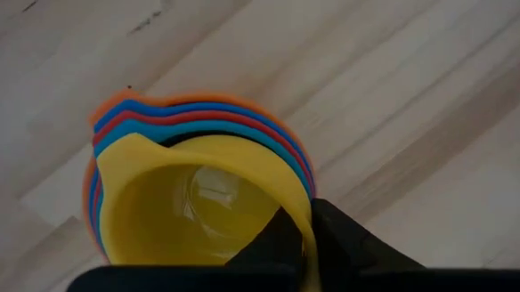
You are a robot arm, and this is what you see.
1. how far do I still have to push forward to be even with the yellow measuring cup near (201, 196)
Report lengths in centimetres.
About 1.8 centimetres.
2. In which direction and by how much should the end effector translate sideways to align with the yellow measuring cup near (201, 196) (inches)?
From here, 1.8 inches left.
